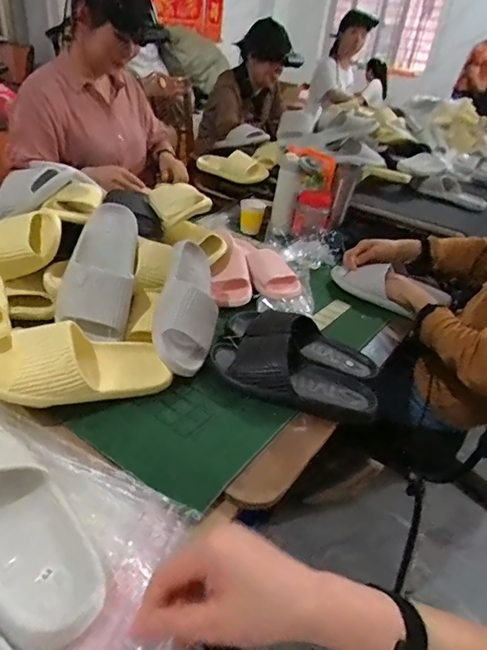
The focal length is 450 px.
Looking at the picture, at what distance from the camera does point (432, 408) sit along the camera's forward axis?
3.504 ft

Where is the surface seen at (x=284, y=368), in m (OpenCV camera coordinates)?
(0.062, 0.067, 0.690)

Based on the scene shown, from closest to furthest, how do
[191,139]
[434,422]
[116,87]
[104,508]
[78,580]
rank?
[78,580]
[104,508]
[434,422]
[116,87]
[191,139]

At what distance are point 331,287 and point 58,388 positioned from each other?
30.32 inches

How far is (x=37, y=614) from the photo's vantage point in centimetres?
38.3

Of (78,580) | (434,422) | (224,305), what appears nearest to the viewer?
(78,580)

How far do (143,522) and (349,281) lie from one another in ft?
2.560

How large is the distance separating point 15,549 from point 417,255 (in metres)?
1.085

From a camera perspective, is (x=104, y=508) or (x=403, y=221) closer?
(x=104, y=508)

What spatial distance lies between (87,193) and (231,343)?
405 mm

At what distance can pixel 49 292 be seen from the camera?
75.6 cm

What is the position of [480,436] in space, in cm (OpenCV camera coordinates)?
(55.1, 25.9, 105.5)

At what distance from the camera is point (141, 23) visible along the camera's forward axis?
132.7 centimetres

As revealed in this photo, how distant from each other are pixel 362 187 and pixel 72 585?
6.008 ft

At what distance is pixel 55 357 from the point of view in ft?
1.893

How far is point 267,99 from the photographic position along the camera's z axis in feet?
7.107

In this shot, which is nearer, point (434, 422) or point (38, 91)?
point (434, 422)

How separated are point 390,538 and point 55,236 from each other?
126.5 centimetres

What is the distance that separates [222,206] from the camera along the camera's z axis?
1640 millimetres

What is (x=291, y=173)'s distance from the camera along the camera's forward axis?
1333mm

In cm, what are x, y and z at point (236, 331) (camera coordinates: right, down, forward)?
(-1.3, 1.1, 80.9)

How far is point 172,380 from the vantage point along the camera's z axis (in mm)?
677

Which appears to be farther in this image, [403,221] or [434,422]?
[403,221]
